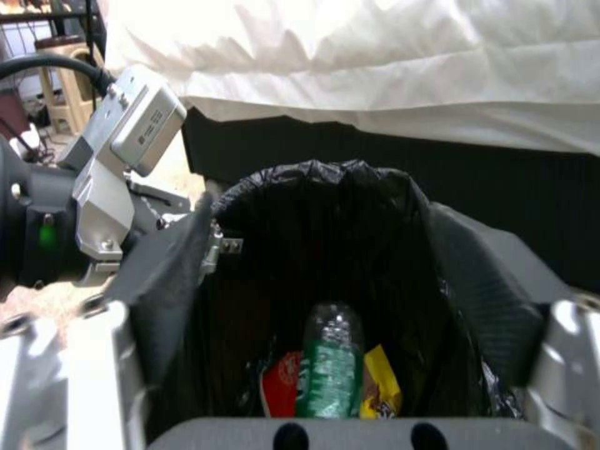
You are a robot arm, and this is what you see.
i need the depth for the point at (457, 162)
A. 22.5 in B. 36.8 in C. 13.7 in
C. 13.7 in
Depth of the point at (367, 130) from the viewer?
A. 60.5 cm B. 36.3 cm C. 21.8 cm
B. 36.3 cm
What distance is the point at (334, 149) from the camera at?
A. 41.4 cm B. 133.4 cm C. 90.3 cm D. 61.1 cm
A. 41.4 cm
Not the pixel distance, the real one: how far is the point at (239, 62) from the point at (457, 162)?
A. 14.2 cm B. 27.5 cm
B. 27.5 cm
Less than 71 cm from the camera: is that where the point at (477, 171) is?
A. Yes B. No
A. Yes
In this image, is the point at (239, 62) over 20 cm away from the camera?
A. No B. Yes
B. Yes
